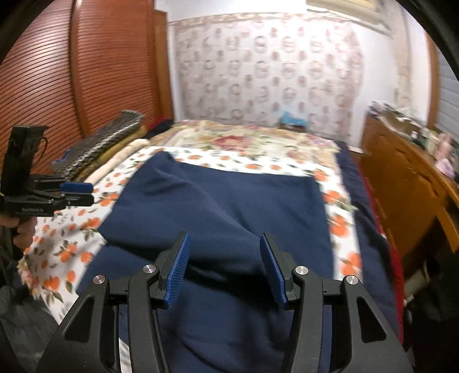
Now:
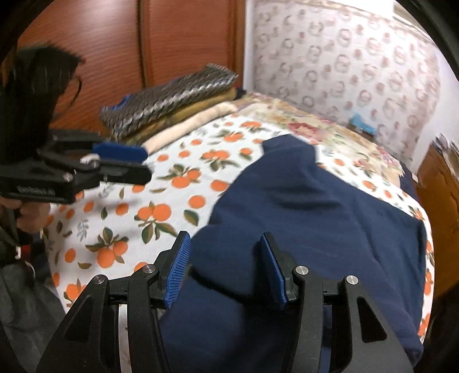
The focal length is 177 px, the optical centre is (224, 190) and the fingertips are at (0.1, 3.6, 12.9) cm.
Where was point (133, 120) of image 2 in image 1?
[73, 167]
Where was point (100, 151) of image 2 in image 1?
[63, 188]
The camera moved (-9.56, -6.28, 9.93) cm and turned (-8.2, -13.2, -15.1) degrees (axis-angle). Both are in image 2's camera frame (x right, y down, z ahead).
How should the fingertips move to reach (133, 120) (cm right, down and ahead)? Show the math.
Match in image 1: (73, 167)
Lens distortion: too large to triangulate
Depth by eye ≈ 25.0 cm
Right of the camera ≈ -15.3 cm
Down from the camera ≈ -11.8 cm
Offset = (right, down, depth) − fingertips = (-15.3, -11.8, 25.0) − (0.1, 3.6, 12.9) = (-15.4, -15.4, 12.1) cm
Between the fingers? no
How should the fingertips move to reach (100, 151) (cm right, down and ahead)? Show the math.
Match in image 1: (63, 188)
Lens distortion: too large to triangulate
Depth by eye ≈ 14.6 cm
Right of the camera ≈ -12.8 cm
Down from the camera ≈ -4.0 cm
Offset = (right, down, depth) − fingertips = (-12.8, -4.0, 14.6) − (0.1, 3.6, 12.9) = (-12.9, -7.6, 1.7) cm
Between the fingers? no
